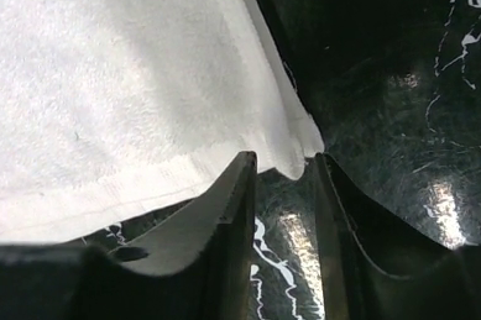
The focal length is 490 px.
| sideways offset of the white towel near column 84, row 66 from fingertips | 6.5 centimetres to the left. |
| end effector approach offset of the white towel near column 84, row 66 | 3.1 centimetres. |
